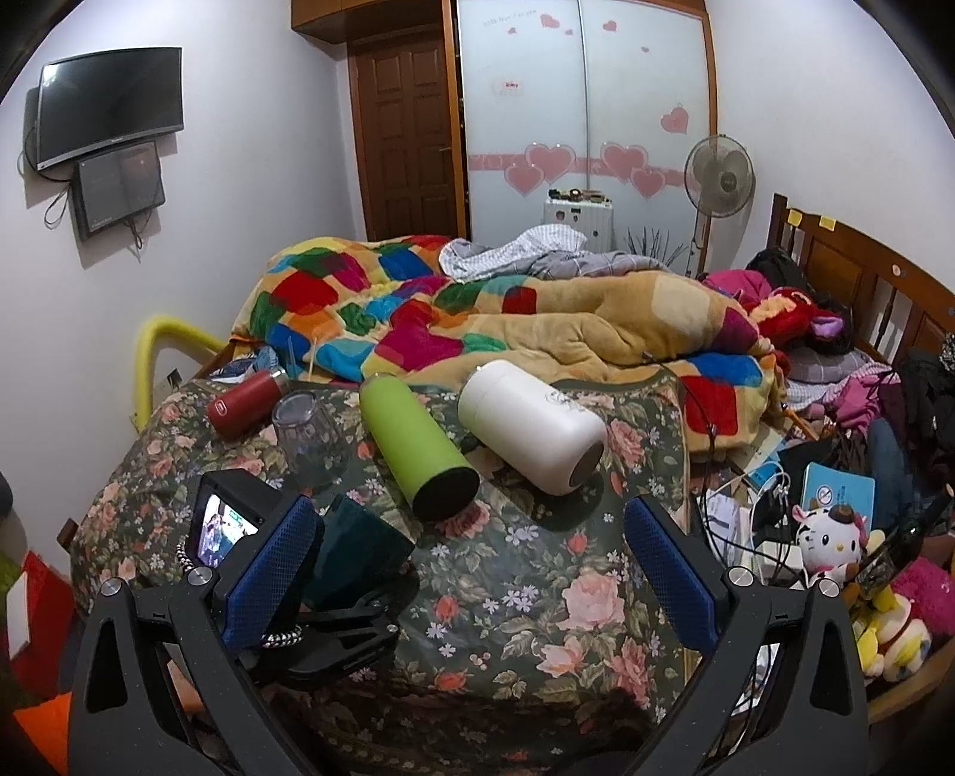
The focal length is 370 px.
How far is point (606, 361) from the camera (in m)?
0.660
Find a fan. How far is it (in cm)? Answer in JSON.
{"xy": [717, 176], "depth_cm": 116.5}
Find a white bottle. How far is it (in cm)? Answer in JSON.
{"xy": [532, 424], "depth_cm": 31.0}
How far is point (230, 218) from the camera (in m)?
1.404
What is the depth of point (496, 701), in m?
0.201
